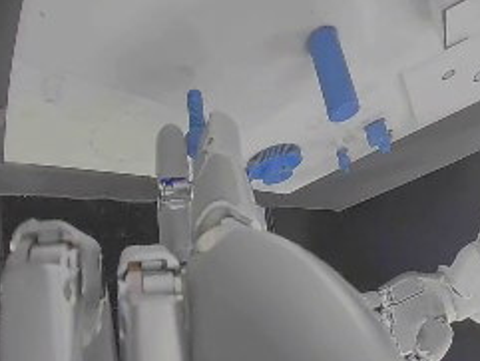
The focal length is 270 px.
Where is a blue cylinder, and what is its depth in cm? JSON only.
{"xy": [329, 62], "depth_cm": 12.2}
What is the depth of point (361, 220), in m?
0.84
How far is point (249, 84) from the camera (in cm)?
15.8
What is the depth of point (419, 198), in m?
0.75
